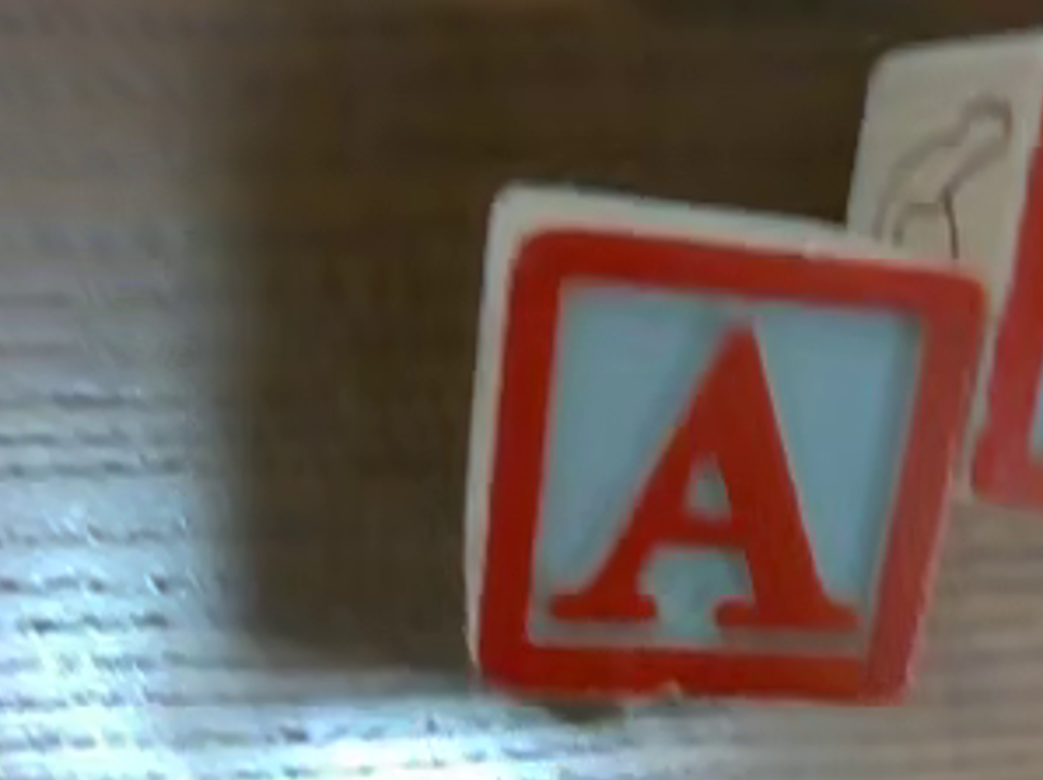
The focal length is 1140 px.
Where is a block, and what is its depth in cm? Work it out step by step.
Pixel: (729, 355)
Opposite edges: (472, 433), (946, 484)
Span in the image = √((946 - 472)² + (484 - 433)²) = 477 px
Actual span ≈ 3.0 cm
Distance from the camera = focal length · actual span / span in the image = 1140 · 3.0 / 477 = 7.2 cm
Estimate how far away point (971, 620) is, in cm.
11.1
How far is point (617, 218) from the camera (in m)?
0.065
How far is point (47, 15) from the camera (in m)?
0.084
